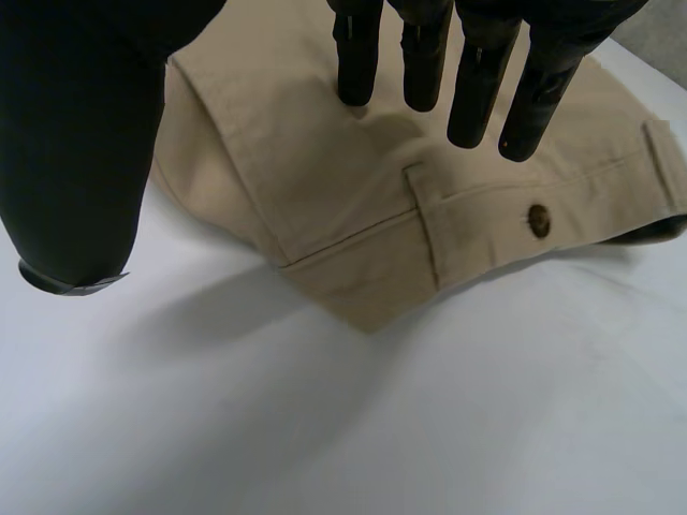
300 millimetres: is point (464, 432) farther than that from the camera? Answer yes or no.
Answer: no
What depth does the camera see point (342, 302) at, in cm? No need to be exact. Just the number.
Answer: 17
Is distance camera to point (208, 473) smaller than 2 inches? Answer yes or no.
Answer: no
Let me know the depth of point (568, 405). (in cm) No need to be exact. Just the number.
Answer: 18
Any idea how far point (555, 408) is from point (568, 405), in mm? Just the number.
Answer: 8
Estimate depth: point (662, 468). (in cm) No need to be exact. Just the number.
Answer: 18
